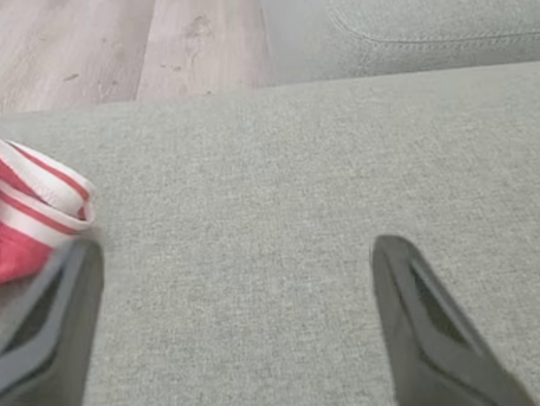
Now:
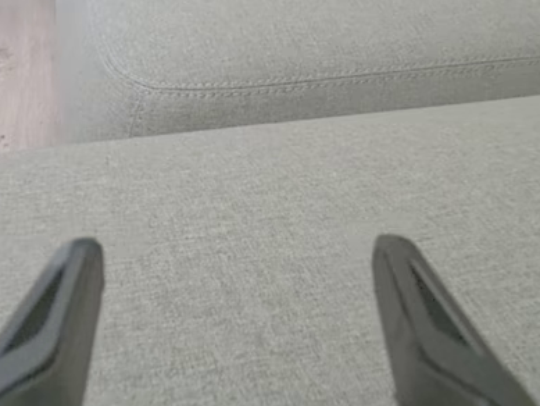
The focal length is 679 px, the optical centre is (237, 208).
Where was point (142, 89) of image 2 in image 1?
[370, 43]
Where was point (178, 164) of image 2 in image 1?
[426, 89]
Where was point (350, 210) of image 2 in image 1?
out of view
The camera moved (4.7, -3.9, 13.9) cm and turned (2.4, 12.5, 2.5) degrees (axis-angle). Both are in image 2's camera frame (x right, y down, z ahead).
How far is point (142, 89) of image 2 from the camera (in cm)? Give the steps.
Same point in image 1: (370, 43)
Lens distortion: small
With the camera's turn undone = (370, 43) rotated by (-2.4, -12.5, -2.5) degrees = (213, 73)
Parallax in x = 213 - 142 = 71 px
Pixels from centre = 213 - 237 = -24 px
Depth = (focal length * move right - pixels from centre * move ahead) / parallax = (679 * 4.7 - (-24) * 13.9) / 71 = (3191.3 - (-333.6)) / 71 = 3524.9 / 71 = 49.6 cm
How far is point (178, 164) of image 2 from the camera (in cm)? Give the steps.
Same point in image 1: (426, 89)
Lens distortion: small
With the camera's turn undone = (426, 89) rotated by (-2.4, -12.5, -2.5) degrees = (268, 117)
Parallax in x = 268 - 178 = 90 px
Pixels from centre = 268 - 237 = 31 px
Depth = (focal length * move right - pixels from centre * move ahead) / parallax = (679 * 4.7 - 31 * 13.9) / 90 = (3191.3 - 430.9) / 90 = 2760.4 / 90 = 30.7 cm
